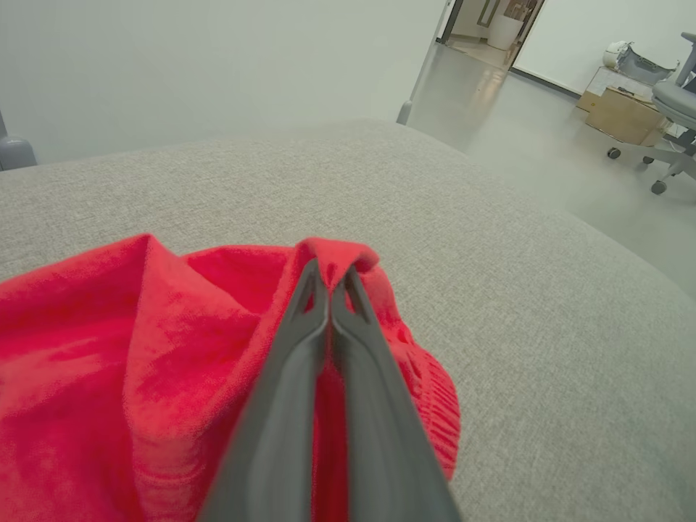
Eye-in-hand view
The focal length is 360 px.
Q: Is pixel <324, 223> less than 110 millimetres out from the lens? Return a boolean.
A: False
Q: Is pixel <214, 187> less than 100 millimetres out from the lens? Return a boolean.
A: False
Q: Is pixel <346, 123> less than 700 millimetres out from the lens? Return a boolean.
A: True
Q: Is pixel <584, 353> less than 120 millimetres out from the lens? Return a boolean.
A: False
